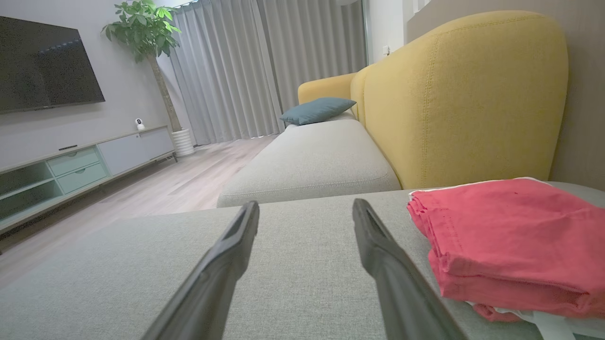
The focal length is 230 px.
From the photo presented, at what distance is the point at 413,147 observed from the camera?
0.562 m

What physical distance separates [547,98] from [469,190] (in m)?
0.395

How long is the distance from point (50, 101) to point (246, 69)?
2.377m

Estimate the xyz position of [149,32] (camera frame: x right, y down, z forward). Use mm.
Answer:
(-1894, -1924, 2776)

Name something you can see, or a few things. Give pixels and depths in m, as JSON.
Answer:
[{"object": "teal pillow", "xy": [317, 110], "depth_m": 1.707}]

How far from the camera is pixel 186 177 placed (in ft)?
7.503

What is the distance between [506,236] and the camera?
18.9 centimetres

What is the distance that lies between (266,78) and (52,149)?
2.693 m

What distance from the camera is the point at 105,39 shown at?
256.9cm

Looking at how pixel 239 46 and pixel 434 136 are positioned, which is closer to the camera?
pixel 434 136

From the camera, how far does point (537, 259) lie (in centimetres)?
17.0

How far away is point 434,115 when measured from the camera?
49.5cm

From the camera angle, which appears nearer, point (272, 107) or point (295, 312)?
point (295, 312)

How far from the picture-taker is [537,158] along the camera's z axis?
489mm

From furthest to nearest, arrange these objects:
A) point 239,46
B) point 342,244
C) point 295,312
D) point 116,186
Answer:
point 239,46 > point 116,186 > point 342,244 > point 295,312

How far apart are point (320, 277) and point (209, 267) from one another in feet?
0.684

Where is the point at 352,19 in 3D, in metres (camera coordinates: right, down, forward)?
(0.683, -2.338, 3.152)

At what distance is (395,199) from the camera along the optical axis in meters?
0.411
